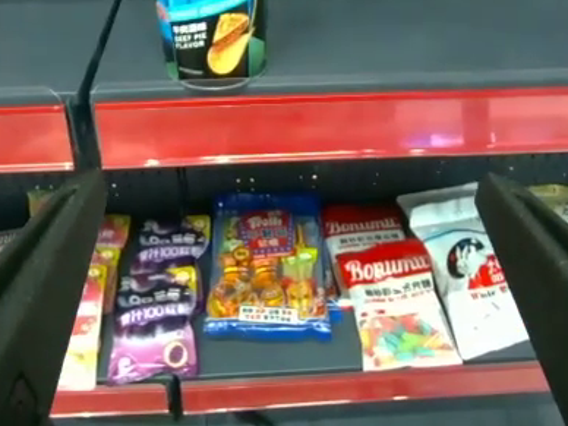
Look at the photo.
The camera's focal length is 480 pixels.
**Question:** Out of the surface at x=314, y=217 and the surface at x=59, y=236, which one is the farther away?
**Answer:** surface at x=314, y=217

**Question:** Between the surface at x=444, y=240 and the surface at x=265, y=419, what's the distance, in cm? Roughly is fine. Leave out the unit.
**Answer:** 52

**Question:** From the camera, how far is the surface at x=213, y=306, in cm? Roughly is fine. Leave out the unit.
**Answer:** 63

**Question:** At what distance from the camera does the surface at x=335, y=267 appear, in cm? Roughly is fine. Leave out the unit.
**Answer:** 68

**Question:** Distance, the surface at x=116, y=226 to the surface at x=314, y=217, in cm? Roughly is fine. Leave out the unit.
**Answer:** 30

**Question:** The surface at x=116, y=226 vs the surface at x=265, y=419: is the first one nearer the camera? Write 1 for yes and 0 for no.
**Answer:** 1

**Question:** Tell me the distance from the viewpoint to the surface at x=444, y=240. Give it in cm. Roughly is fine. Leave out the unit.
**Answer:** 69

